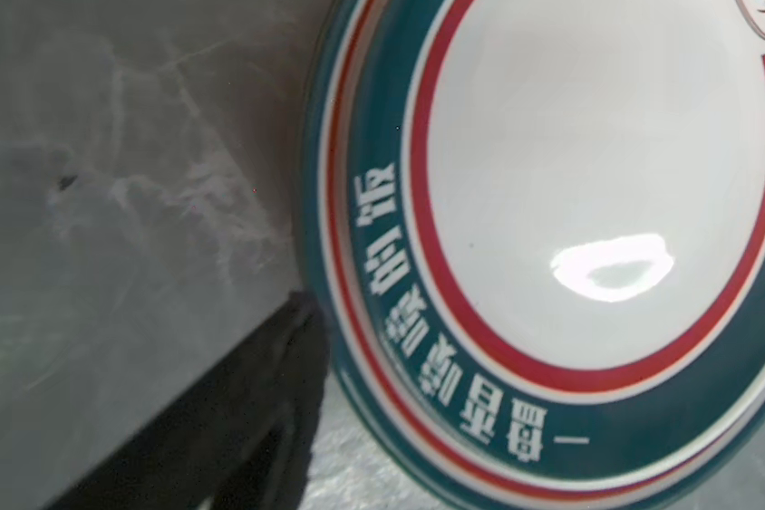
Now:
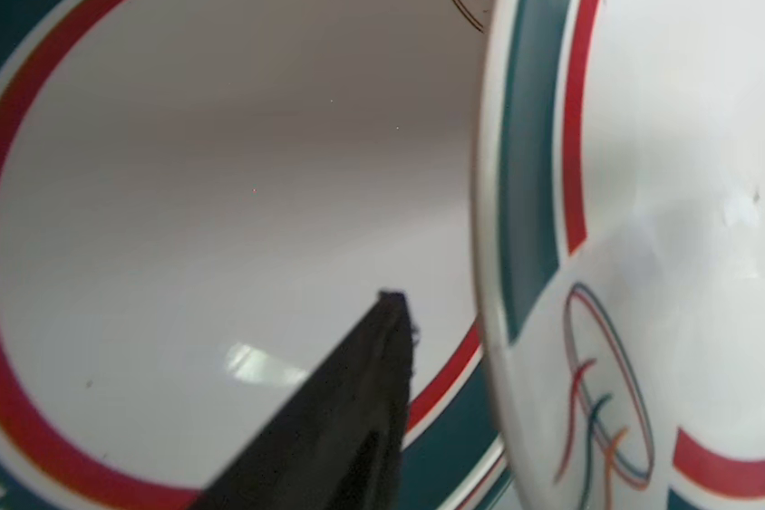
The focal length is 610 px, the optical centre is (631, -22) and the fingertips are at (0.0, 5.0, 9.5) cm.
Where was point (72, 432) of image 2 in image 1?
[459, 277]
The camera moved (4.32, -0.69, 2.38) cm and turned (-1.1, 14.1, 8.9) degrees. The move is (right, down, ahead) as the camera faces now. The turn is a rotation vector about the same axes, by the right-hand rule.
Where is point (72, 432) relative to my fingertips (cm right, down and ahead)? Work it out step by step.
Match in image 1: (459, 277)
Lens distortion: small
Corrected for the turn = (459, 277) rotated by (1.1, -14.1, -8.9) degrees = (339, 328)
Disparity in x = 339 - 72 = 267 px
Pixels from centre = 339 - 631 = -292 px
Depth = (focal length · move right - pixels from centre · move ahead) / disparity = (610 · 4.32 - (-292) · 2.38) / 267 = (2635.2 - (-694.96)) / 267 = 3330.16 / 267 = 12.5 cm
Right of the camera ≈ -11.5 cm
Down from the camera ≈ 8.8 cm
From the fingertips = (right, down, depth) - fingertips = (-11.5, 8.8, 12.5) - (0.0, 5.0, 9.5) = (-11.5, 3.8, 3.0) cm
Between the fingers? no
